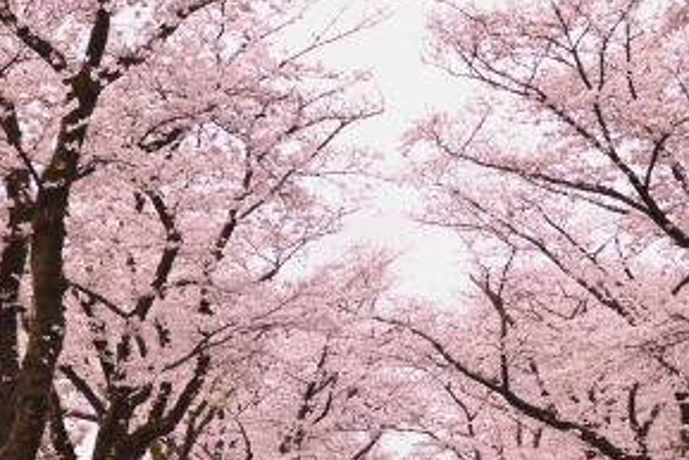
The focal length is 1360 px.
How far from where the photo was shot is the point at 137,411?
27.5 meters

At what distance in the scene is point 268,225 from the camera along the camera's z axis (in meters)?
30.1

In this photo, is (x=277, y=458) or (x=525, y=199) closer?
(x=525, y=199)

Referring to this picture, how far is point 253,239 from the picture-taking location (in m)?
30.1

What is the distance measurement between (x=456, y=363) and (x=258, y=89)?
760 cm

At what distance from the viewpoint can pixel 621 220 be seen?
26.2 metres

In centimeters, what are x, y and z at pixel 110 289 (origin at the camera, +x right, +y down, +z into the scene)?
(-449, 115, 2636)

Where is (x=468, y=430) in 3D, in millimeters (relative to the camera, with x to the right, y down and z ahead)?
(3891, 6282, 42500)

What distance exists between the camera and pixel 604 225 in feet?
95.9

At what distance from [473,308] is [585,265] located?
41.0 ft

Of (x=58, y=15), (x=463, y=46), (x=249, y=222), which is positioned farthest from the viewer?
(x=249, y=222)

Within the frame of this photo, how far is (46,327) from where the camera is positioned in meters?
16.4

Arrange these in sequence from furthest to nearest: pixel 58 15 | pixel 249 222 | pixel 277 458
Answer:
pixel 277 458 → pixel 249 222 → pixel 58 15

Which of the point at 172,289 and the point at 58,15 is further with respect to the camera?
the point at 172,289

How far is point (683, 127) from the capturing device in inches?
898

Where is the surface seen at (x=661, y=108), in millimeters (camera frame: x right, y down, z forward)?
(5102, -1954, 21854)

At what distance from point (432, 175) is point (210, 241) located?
4833 mm

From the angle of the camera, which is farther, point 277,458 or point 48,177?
point 277,458

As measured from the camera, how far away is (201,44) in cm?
2454

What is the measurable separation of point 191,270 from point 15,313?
6580 millimetres

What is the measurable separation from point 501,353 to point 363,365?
38.5ft

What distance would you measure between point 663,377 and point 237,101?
9.56 m

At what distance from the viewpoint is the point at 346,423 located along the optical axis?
40336mm
